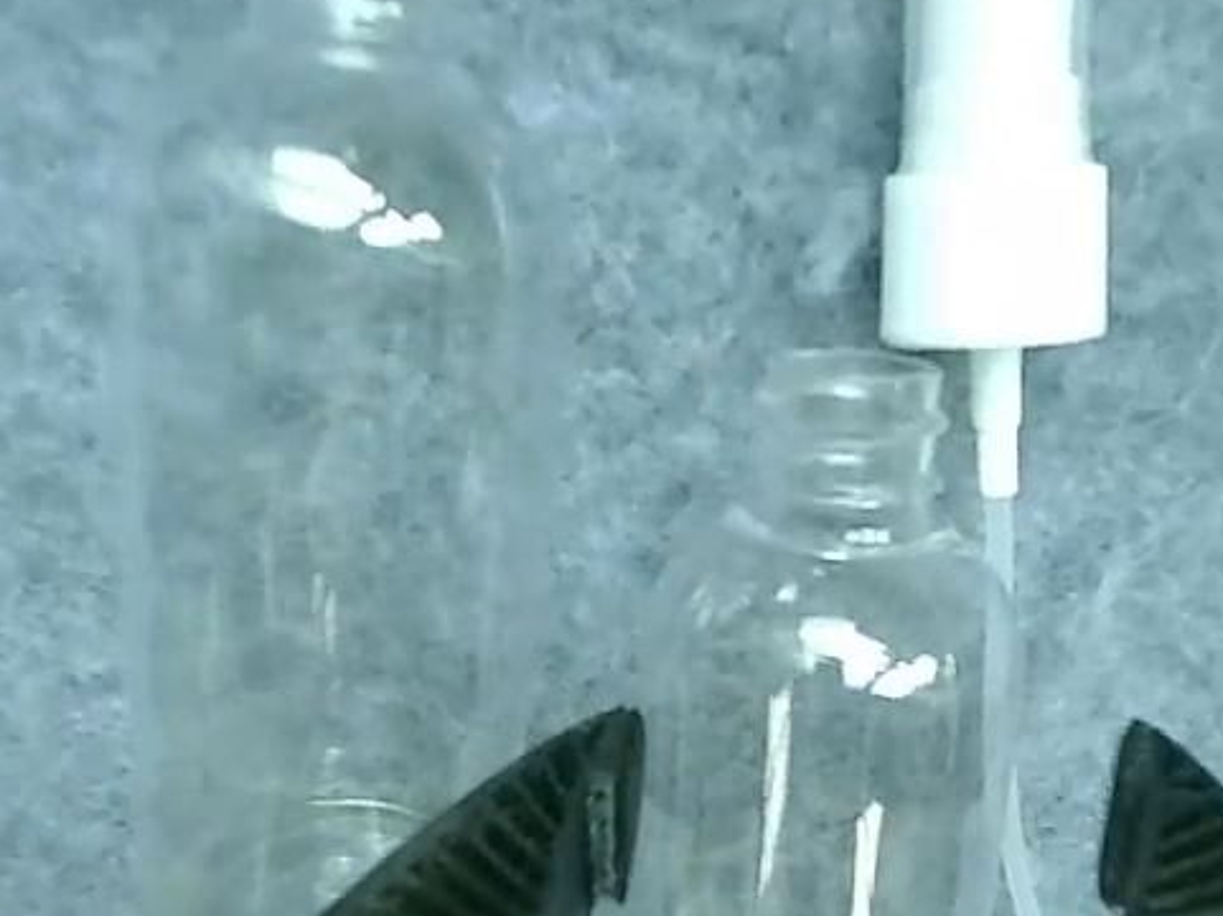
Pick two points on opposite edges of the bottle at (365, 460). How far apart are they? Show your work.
Actual size ≈ 5.1 cm
Endpoints: (129, 463), (538, 458)
Size in pixels = sqrt((538 - 129)^2 + (463 - 458)^2) = 409 px
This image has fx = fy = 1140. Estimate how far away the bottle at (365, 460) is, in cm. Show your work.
Depth = focal length * actual size / size in pixels = 1140 * 5.1 / 409 = 14.2 cm
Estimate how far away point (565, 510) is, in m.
0.140
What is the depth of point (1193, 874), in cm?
9.9
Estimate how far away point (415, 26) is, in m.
0.125
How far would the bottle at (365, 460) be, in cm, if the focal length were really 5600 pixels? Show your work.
Depth = focal length * actual size / size in pixels = 5600 * 5.1 / 409 = 69.8 cm
